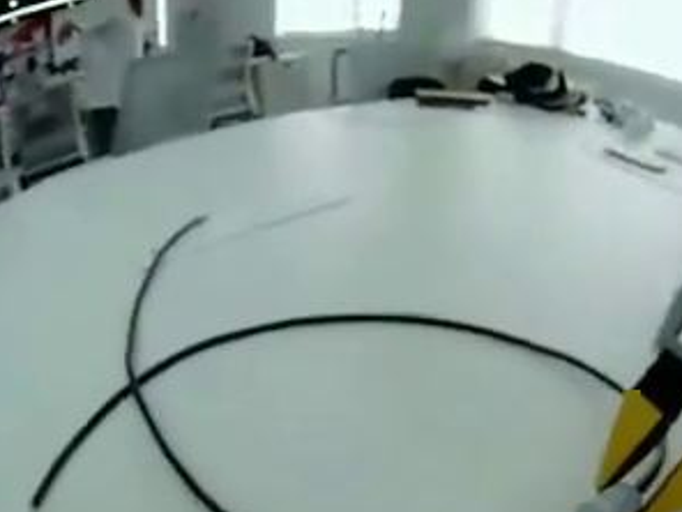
Prompt: the depth at the spot at pixel column 323, row 480, in meters?
Response: 0.26

Prompt: Estimate the distance from the camera to the spot at pixel column 358, row 146. Measure in meters.
Response: 0.92

Prompt: Report the depth value at the spot at pixel column 298, row 354. Measure in meters.
Response: 0.37

Prompt: Looking at this photo, what's the depth of the spot at pixel column 342, row 344, in meters?
Response: 0.38

